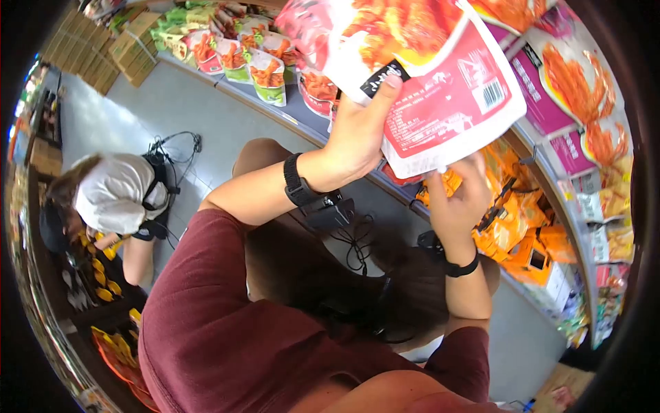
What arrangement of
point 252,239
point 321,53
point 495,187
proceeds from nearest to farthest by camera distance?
1. point 321,53
2. point 252,239
3. point 495,187

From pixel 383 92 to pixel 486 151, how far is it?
57.9cm

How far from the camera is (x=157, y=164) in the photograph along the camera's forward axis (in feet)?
2.522

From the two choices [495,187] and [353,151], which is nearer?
[353,151]

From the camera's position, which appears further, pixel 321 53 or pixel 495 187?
pixel 495 187

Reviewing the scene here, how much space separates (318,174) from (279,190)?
65 mm

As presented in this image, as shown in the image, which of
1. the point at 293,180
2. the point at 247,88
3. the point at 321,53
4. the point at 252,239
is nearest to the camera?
the point at 321,53

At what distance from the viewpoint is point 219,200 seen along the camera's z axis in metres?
0.293

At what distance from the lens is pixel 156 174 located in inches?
29.36

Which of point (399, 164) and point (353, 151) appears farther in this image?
point (399, 164)

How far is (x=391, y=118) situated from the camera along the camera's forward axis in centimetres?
19.7

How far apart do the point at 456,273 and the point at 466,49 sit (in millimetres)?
294

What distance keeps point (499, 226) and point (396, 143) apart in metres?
0.681

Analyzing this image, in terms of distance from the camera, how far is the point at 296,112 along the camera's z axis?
0.743m

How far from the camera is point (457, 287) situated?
10.67 inches

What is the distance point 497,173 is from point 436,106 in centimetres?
59.9

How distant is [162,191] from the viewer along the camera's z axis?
758 mm

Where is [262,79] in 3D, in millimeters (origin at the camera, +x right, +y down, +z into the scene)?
(-221, -412, 636)

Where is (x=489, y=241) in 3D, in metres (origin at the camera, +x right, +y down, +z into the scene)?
(0.639, 0.174, 0.631)

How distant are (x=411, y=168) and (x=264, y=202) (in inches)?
7.43

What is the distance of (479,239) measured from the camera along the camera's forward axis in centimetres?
66.3

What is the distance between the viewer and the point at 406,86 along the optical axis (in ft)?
0.552

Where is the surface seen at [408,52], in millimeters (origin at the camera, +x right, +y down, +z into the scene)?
(74, -130, 146)
